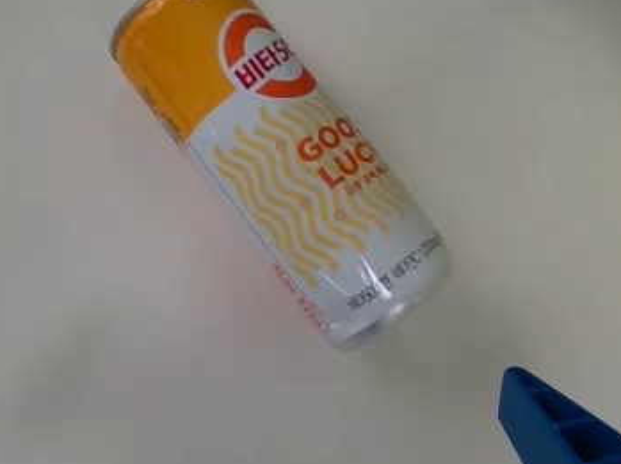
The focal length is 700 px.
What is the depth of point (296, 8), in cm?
29.3
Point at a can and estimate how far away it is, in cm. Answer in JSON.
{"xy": [337, 224], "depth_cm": 21.5}
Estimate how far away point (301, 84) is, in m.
0.23
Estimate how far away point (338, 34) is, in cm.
29.3
